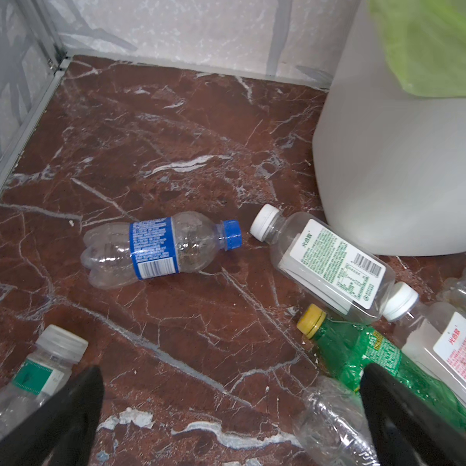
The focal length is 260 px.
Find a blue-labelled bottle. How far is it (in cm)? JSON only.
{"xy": [134, 251], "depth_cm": 24.9}
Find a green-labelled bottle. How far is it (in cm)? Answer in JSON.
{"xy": [351, 345], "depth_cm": 25.3}
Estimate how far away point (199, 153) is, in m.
0.375
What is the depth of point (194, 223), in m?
0.270
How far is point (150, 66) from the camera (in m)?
0.440
